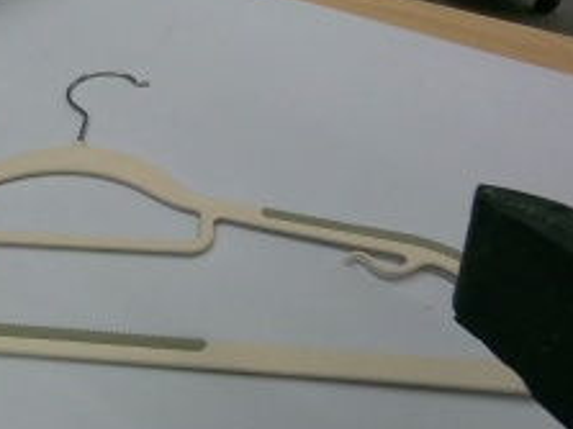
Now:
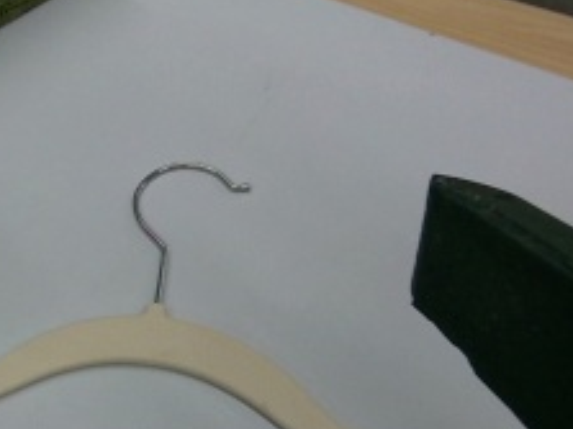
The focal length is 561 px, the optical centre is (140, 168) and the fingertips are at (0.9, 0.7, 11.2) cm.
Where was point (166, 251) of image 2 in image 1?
[87, 117]
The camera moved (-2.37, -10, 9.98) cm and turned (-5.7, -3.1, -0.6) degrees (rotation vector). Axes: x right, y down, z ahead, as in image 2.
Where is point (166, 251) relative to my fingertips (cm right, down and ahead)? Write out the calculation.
Same point in image 1: (87, 117)
Lens distortion: small
Corrected for the turn = (87, 117) rotated by (5.7, 3.1, 0.6) degrees = (118, 60)
Shift in y = 60 − 251 = -191 px
Pixels from centre = 60 − 168 = -108 px
Depth = (focal length × move down − pixels from centre × move ahead) / shift = (561 × (-10) − (-108) × 9.98) / (-191) = (-5610 − (-1077.84)) / (-191) = -4532.16 / (-191) = 23.7 cm
Right of the camera = (x − centre x) × depth / focal length = (166 − 140) × 23.7 / 561 = 1.1 cm
Down from the camera = (y − centre y) × depth / focal length = (251 − 168) × 23.7 / 561 = 3.5 cm
From the fingertips = (right, down, depth) − fingertips = (1.1, 3.5, 23.7) − (0.9, 0.7, 11.2) = (0.2, 2.8, 12.5) cm
Would closing now pinch that exact spot? no
